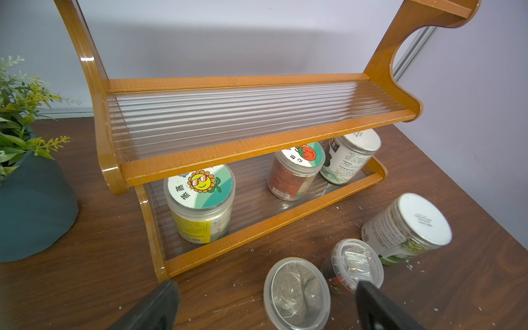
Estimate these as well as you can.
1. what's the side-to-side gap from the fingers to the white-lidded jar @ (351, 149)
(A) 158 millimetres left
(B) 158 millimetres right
(B) 158 millimetres right
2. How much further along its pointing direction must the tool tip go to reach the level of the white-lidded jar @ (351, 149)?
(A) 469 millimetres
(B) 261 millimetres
(B) 261 millimetres
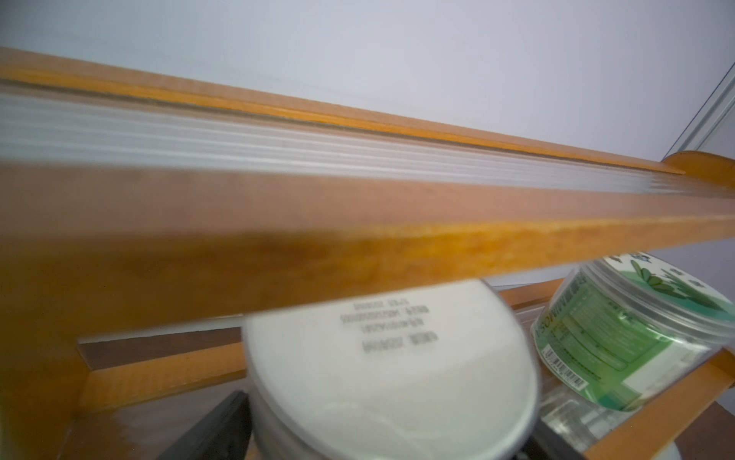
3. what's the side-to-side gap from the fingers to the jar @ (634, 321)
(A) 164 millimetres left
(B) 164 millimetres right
(B) 164 millimetres right
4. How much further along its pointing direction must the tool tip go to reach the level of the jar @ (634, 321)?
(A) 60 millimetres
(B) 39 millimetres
(A) 60 millimetres
